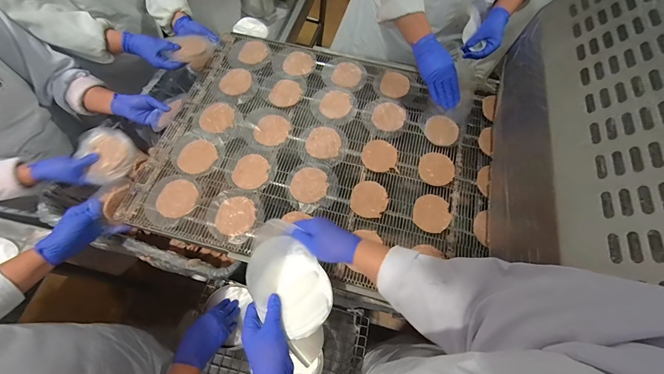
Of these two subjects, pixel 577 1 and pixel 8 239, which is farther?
pixel 8 239

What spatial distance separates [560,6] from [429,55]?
0.257 metres

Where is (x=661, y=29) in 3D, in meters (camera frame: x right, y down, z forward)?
(0.484, -0.231, 0.434)

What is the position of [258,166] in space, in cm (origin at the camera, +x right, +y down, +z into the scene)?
(-17.3, -4.7, 69.2)

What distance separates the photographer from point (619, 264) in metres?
0.355

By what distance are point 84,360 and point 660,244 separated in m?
0.842

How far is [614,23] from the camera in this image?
1.621ft

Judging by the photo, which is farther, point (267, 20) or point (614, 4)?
point (267, 20)

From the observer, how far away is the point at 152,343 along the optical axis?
29.68 inches

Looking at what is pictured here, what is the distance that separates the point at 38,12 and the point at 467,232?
3.698 feet

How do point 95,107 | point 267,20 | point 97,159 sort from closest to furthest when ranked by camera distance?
point 97,159, point 95,107, point 267,20

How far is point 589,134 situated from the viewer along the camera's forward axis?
1.474ft

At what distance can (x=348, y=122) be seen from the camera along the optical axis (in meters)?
0.753

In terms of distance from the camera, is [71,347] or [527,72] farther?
[527,72]

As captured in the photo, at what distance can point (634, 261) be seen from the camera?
0.345m

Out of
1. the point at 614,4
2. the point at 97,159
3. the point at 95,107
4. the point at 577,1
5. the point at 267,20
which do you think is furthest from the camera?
the point at 267,20

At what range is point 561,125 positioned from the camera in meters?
0.479

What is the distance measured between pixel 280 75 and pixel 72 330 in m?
0.718

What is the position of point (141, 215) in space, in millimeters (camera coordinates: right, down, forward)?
(-411, 61, 636)

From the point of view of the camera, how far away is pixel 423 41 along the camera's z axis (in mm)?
718

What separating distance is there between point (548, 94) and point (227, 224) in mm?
661

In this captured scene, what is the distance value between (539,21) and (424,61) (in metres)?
0.237

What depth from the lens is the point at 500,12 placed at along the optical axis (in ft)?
2.487
